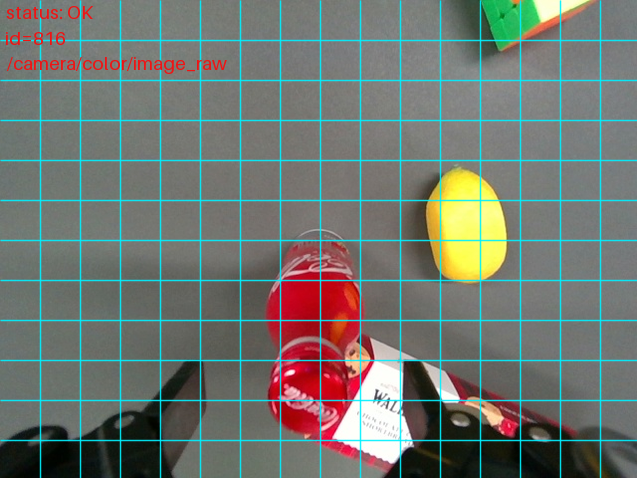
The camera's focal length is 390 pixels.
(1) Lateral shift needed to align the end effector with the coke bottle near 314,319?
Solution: right by 0.6 centimetres
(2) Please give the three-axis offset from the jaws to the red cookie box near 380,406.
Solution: right by 5.3 centimetres, down by 9.2 centimetres and forward by 12.8 centimetres
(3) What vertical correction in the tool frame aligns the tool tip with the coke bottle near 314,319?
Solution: up by 1.5 centimetres
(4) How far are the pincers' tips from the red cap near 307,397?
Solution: 2.2 centimetres
